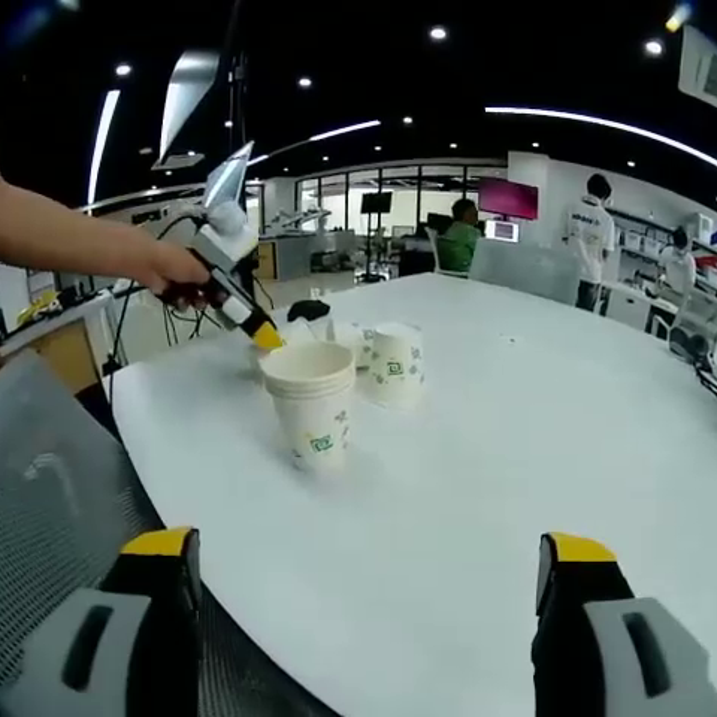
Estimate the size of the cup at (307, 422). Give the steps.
Physical span ≈ 10.9 cm
Endpoints: (307, 342), (307, 469)
Apparent span = 469 - 342 = 127 px
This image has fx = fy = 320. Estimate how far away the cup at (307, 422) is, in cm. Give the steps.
Distance from the camera = focal length · physical span / apparent span = 320 · 10.9 / 127 = 27.5 cm
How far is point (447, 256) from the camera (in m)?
2.208
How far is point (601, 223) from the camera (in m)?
1.583
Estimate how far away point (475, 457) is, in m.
0.285
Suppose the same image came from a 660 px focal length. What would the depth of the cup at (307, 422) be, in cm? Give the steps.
Distance from the camera = focal length · physical span / apparent span = 660 · 10.9 / 127 = 56.6 cm
